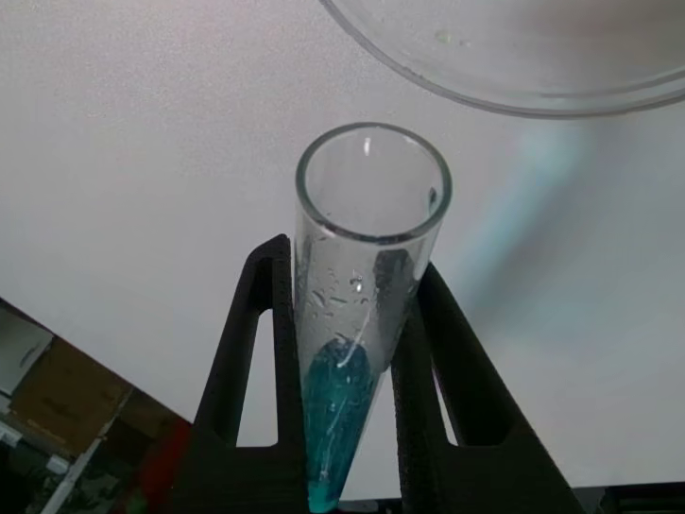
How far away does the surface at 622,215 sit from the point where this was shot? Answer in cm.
It's 17.1 cm away.
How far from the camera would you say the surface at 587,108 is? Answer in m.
It's 0.108 m away.
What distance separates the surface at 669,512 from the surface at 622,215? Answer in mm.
About 186 mm, straight-line.
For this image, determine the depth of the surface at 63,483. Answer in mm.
2450 mm, roughly.
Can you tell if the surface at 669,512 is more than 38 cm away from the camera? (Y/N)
N.
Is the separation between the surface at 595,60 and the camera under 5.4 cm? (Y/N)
N.
